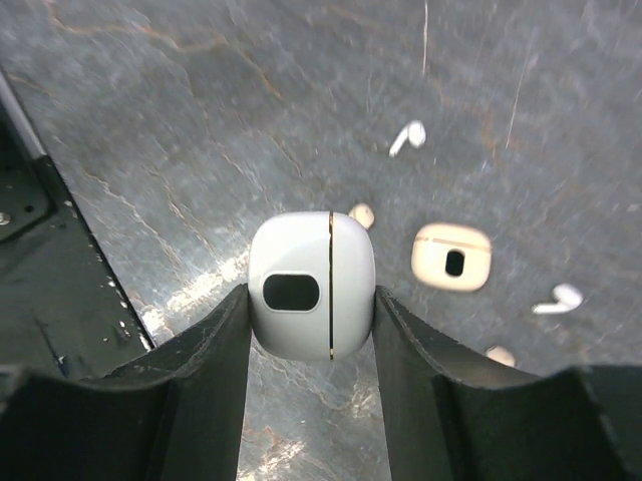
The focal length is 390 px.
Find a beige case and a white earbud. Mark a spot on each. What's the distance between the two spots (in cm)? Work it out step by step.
Beige case: pixel (435, 239), depth ≈ 26.9 cm
White earbud: pixel (569, 298), depth ≈ 27.0 cm
Difference across the image ≈ 10.2 cm
Depth difference = 27.0 - 26.9 = 0.1 cm
Total distance = sqrt(difference across the image^2 + depth difference^2) = sqrt(10.2^2 + 0.1^2) = 10.2 cm
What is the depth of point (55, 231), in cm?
29.9
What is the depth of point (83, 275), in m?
0.293
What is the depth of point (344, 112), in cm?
31.4
